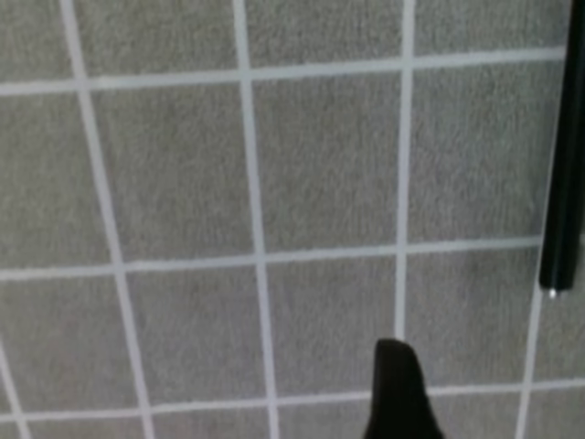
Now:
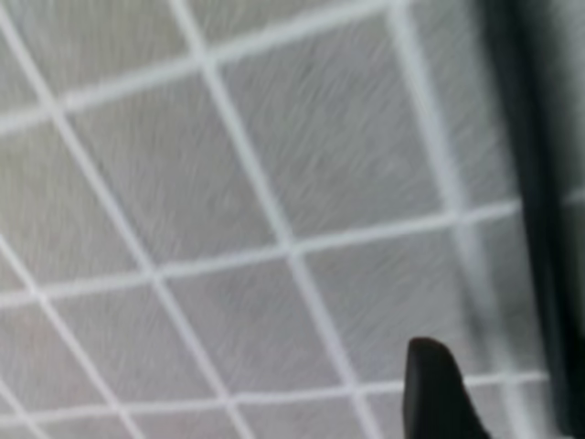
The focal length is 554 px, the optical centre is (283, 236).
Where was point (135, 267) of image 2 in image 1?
[63, 71]
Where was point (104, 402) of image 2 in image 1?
out of view
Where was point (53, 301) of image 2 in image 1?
out of view
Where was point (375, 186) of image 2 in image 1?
[344, 18]
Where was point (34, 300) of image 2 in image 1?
out of view
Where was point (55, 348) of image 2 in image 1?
out of view
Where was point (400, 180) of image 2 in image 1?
[368, 17]
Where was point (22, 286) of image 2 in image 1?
out of view
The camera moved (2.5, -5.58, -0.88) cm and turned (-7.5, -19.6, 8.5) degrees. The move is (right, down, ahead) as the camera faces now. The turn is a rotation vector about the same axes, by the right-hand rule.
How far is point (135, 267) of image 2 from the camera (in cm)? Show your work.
In image 1: (63, 71)
Lens distortion: small
Corrected for the turn = (63, 71) rotated by (7.5, 19.6, -8.5) degrees = (232, 25)
Parallax in y = 25 - 267 = -242 px
Pixels from centre = 25 - 236 = -211 px
Depth = (focal length × move down - pixels from centre × move ahead) / parallax = (554 × (-5.58) - (-211) × (-0.88)) / (-242) = (-3091.32 - 185.68) / (-242) = -3277 / (-242) = 13.5 cm
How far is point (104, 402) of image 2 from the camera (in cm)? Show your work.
In image 1: out of view, so can't triangulate
Estimated depth ≈ 16.8 cm
